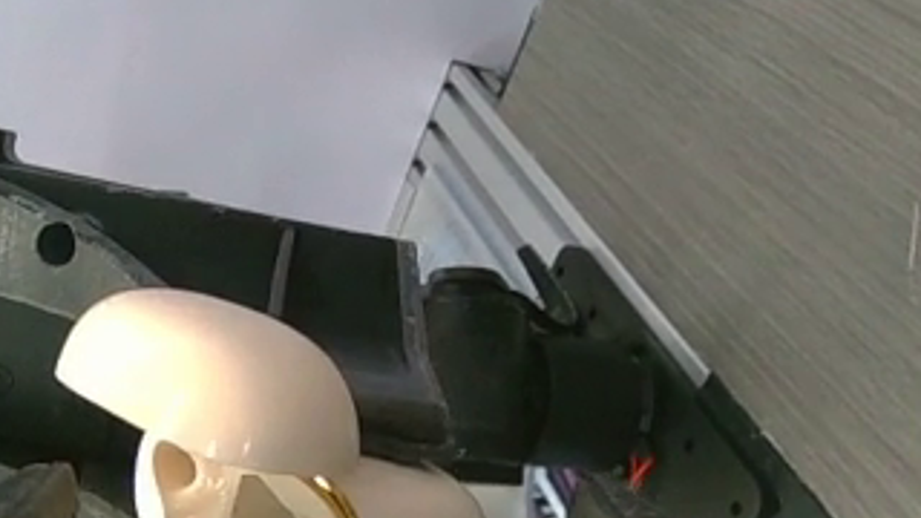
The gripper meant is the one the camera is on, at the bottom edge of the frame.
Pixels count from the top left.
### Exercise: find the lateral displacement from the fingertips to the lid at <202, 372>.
Left: 1.3 centimetres.

